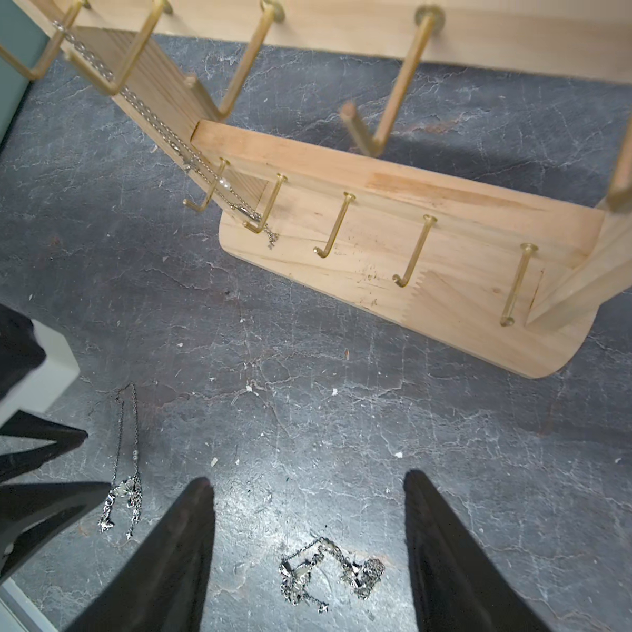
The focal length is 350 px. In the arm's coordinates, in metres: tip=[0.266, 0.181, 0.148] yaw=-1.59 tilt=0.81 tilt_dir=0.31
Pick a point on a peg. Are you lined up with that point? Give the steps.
Peg: pixel (427, 218)
Going straight down, the gripper lands at: (380, 458)
Error right in the picture ≈ 0.039 m
Error up in the picture ≈ 0.103 m
Picture right, in the arm's axes = (cos(yaw), sin(yaw)) = (cos(-1.59), sin(-1.59)) = (-0.019, -1.000)
Picture up, in the arm's axes = (-sin(yaw), cos(yaw)) = (1.000, -0.019)
Move = error right × picture right + error up × picture up = 0.039 × (-0.019, -1.000) + 0.103 × (1.000, -0.019) = (0.102, -0.041) m
New position = tip + move = (0.266, 0.181) + (0.102, -0.041) = (0.368, 0.140) m
Distance to move = √(0.102² + (-0.041)²) = 0.110 m
Lined up (within 0.02 m)? 0.110 ≥ 0.02, so no
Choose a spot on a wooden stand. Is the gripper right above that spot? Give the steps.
Wooden stand: pixel (494, 268)
Going straight down, the gripper lands at: (380, 458)
Error right in the picture ≈ 0.077 m
Error up in the picture ≈ 0.104 m
Picture right, in the arm's axes = (cos(yaw), sin(yaw)) = (cos(-1.59), sin(-1.59)) = (-0.019, -1.000)
Picture up, in the arm's axes = (-sin(yaw), cos(yaw)) = (1.000, -0.019)
Move = error right × picture right + error up × picture up = 0.077 × (-0.019, -1.000) + 0.104 × (1.000, -0.019) = (0.103, -0.079) m
New position = tip + move = (0.266, 0.181) + (0.103, -0.079) = (0.369, 0.102) m
Distance to move = √(0.103² + (-0.079)²) = 0.130 m
Lined up (within 0.02 m)? 0.130 ≥ 0.02, so no
